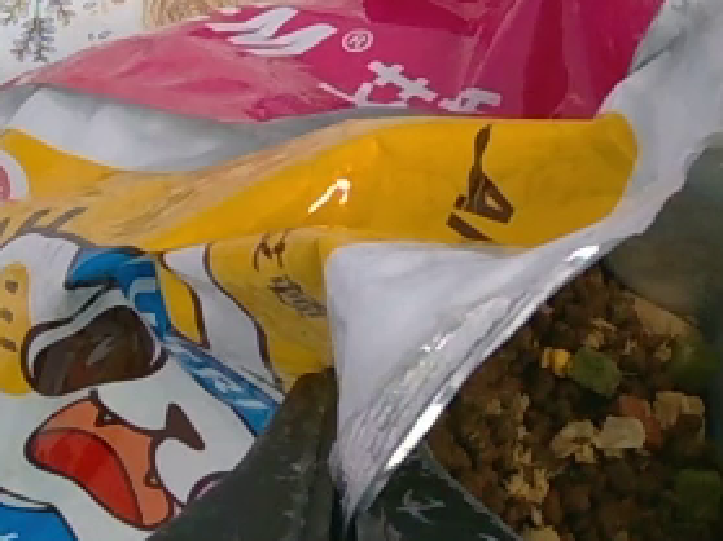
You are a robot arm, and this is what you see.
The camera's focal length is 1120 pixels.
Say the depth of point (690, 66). It's roughly 5.4 inches from the lens.
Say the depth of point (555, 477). It's roughly 8.3 inches from the lens.
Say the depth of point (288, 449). It's roughly 4.5 inches from the lens.
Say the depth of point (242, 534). It's roughly 3.6 inches from the lens.
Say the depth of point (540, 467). It's roughly 8.3 inches from the lens.
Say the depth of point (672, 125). It's roughly 5.3 inches from the lens.
